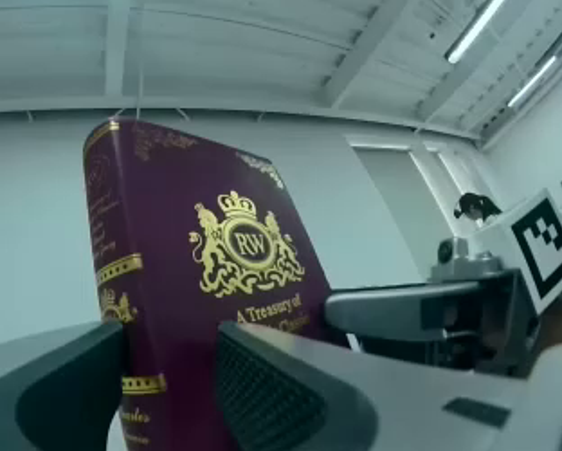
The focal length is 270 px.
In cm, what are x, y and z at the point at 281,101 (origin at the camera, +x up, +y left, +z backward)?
(95.0, -5.1, -206.4)

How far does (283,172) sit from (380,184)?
1.255 metres

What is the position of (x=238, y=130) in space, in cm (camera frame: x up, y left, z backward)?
(68.6, 27.8, -191.3)

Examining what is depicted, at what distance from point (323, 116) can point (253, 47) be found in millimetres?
1106

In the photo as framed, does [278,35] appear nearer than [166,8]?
No

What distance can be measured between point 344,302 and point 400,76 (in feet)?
10.267

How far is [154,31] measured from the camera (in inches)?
47.26

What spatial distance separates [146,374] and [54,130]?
1766 millimetres

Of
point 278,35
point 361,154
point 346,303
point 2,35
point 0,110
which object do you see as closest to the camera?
point 346,303

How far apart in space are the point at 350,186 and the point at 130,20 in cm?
192.2

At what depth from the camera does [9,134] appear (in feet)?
3.230

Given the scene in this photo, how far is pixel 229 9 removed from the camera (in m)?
1.320

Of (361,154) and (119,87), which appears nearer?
(119,87)

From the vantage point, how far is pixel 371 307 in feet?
0.558

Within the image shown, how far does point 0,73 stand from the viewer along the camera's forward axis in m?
0.832

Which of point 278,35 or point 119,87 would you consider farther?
point 278,35

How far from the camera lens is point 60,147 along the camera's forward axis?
1149 millimetres

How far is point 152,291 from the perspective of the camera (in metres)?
0.097

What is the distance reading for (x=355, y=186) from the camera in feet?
7.491

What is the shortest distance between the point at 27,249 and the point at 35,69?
109.3cm

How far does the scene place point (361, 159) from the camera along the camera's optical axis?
2799 millimetres

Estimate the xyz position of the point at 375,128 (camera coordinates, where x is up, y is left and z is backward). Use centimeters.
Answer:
(101.9, -108.5, -305.6)

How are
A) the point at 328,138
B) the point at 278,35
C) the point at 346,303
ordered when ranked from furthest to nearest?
the point at 328,138, the point at 278,35, the point at 346,303
